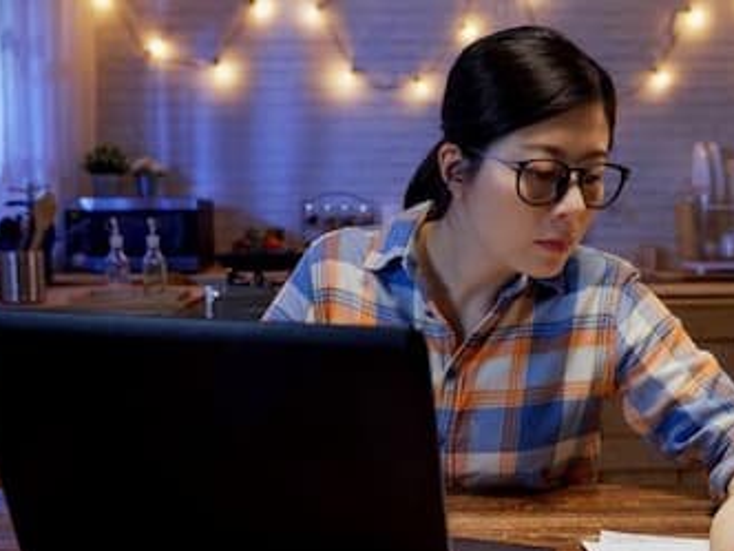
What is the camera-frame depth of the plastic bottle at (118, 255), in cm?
333.4
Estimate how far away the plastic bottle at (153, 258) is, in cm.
335.2
